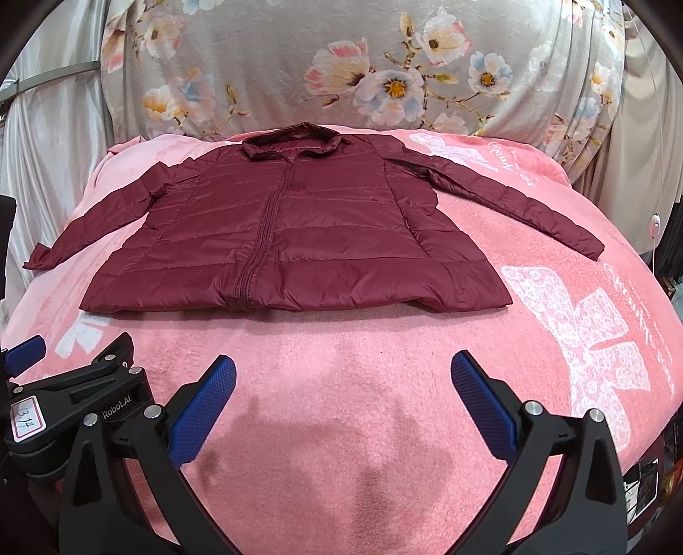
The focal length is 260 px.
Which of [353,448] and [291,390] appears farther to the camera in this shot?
[291,390]

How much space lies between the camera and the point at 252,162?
0.53 m

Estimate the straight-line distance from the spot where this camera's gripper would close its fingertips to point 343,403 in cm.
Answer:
8.0

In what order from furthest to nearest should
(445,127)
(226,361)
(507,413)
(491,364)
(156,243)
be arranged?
(445,127), (156,243), (491,364), (226,361), (507,413)

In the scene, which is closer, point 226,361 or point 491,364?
point 226,361

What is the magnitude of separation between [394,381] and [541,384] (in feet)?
0.49

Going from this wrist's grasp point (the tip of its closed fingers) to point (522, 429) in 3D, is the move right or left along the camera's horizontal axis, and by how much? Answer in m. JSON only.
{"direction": "right", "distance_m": 0.054}

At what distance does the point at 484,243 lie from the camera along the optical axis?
0.33 metres

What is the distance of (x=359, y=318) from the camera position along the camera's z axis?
9.53 inches

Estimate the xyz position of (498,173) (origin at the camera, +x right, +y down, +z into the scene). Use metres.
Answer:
(0.401, -0.266, 0.547)

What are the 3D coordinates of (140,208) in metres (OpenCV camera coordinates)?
(-0.404, -0.139, 0.401)

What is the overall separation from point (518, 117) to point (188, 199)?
95.3 centimetres

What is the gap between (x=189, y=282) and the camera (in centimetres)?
22.5

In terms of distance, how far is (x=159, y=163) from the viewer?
18.74 inches

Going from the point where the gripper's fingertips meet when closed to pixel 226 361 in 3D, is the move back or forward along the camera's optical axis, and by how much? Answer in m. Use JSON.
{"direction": "back", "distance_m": 0.028}

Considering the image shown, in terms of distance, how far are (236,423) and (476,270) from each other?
277 millimetres

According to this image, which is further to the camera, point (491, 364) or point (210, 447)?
point (491, 364)

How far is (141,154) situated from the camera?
1.666 ft

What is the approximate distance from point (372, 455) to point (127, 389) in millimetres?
158

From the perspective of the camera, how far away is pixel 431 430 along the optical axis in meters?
0.17

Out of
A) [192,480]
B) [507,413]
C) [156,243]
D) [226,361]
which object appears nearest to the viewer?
[507,413]

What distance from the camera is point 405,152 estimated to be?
0.53m

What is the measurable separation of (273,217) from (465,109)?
2.382 feet

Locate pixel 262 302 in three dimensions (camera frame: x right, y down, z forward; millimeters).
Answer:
(-66, 21, 214)

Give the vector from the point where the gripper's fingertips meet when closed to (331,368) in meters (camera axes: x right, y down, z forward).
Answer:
(-0.010, 0.038, 0.076)

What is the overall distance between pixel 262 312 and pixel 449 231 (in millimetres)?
254

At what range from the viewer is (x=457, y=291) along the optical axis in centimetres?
23.7
